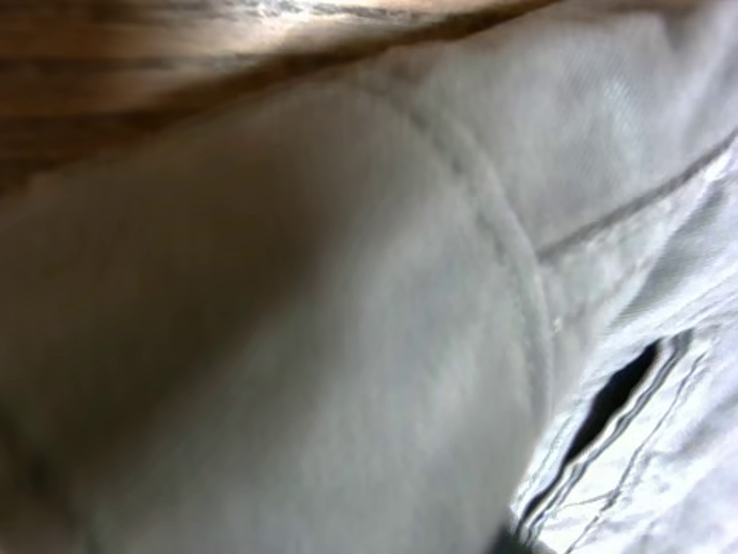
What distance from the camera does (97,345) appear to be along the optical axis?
72 mm

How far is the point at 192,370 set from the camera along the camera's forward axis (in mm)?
76

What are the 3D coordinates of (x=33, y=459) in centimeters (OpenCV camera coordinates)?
(-4.9, 2.7, 7.2)

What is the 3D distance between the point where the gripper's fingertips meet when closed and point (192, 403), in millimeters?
34

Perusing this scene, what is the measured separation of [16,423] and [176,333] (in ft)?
0.084

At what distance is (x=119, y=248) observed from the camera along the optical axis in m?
0.070

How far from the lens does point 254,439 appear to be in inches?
3.19

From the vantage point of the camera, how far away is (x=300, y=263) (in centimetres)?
7.7

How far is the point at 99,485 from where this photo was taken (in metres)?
0.074

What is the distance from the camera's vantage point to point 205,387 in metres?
0.077

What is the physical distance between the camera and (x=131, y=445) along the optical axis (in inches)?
2.93

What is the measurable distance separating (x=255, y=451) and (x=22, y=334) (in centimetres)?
3.9

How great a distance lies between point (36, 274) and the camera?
6.8 cm

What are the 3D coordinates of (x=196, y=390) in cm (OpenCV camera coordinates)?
(-2.7, 1.7, 7.6)

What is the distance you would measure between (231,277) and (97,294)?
1.9 cm

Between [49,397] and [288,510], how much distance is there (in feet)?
0.136

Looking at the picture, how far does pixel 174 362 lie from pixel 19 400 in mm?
22

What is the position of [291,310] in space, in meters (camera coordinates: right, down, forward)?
(-0.012, 0.005, 0.079)

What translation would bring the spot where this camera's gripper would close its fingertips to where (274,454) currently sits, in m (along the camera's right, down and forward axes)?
(-0.013, -0.006, -0.016)
